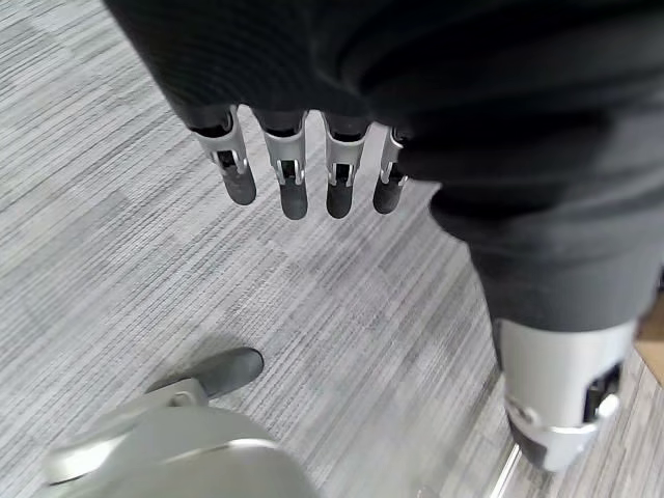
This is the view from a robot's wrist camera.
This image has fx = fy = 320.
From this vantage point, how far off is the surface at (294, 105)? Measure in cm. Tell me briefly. Close to 7.8 centimetres.
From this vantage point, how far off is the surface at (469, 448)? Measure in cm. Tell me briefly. Close to 62.2 centimetres.
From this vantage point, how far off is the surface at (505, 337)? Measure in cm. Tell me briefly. Close to 7.6 centimetres.
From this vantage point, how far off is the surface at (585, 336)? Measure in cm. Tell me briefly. Close to 6.5 centimetres.
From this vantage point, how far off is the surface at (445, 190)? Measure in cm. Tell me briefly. Close to 6.9 centimetres.
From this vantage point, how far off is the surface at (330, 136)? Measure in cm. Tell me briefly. Close to 14.5 centimetres.
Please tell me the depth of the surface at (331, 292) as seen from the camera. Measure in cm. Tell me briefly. Roughly 58.5 centimetres.
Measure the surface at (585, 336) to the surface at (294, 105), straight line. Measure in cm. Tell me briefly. Roughly 8.1 centimetres.
